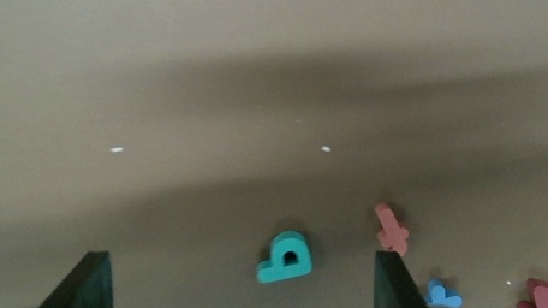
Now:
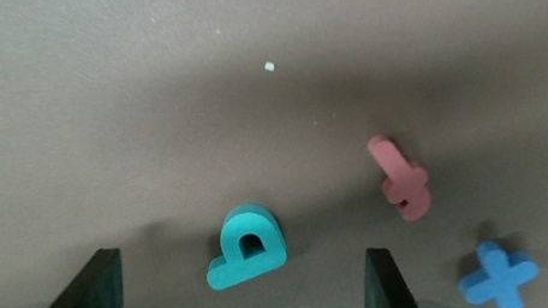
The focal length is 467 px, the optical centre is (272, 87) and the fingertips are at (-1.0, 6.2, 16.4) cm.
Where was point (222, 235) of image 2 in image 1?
[272, 249]
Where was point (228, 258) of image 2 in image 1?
[274, 263]
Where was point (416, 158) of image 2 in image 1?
[403, 221]
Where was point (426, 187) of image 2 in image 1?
[406, 240]
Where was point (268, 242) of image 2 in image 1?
[301, 258]
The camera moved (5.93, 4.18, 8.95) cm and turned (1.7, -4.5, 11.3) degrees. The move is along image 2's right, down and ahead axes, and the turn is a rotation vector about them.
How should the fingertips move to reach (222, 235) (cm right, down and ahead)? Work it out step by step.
In image 1: (272, 249)
Lens distortion: small
Corrected for the turn = (272, 249) rotated by (-1.7, 4.5, -11.3) degrees = (342, 259)
Disparity in x = 342 − 222 = 120 px
Pixels from centre = 342 − 272 = 70 px
Depth = (focal length × move right − pixels from centre × move ahead) ÷ disparity = (467 × 5.93 − 70 × 8.95) ÷ 120 = (2769.31 − 626.5) ÷ 120 = 2142.81 ÷ 120 = 17.9 cm
Right of the camera = (x − centre x) × depth ÷ focal length = (222 − 272) × 17.9 ÷ 467 = -1.9 cm
Down from the camera = (y − centre y) × depth ÷ focal length = (235 − 87) × 17.9 ÷ 467 = 5.7 cm
Offset = (right, down, depth) − fingertips = (-1.9, 5.7, 17.9) − (-1.0, 6.2, 16.4) = (-0.9, -0.5, 1.5) cm
Is that point where the fingertips would close? maybe
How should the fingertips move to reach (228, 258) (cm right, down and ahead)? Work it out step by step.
In image 1: (274, 263)
Lens distortion: small
Corrected for the turn = (274, 263) rotated by (-1.7, 4.5, -11.3) degrees = (347, 273)
Disparity in x = 347 − 228 = 119 px
Pixels from centre = 347 − 272 = 75 px
Depth = (focal length × move right − pixels from centre × move ahead) ÷ disparity = (467 × 5.93 − 75 × 8.95) ÷ 119 = (2769.31 − 671.25) ÷ 119 = 2098.06 ÷ 119 = 17.6 cm
Right of the camera = (x − centre x) × depth ÷ focal length = (228 − 272) × 17.6 ÷ 467 = -1.7 cm
Down from the camera = (y − centre y) × depth ÷ focal length = (258 − 87) × 17.6 ÷ 467 = 6.4 cm
Offset = (right, down, depth) − fingertips = (-1.7, 6.4, 17.6) − (-1.0, 6.2, 16.4) = (-0.7, 0.2, 1.2) cm
Is that point where the fingertips would close? maybe
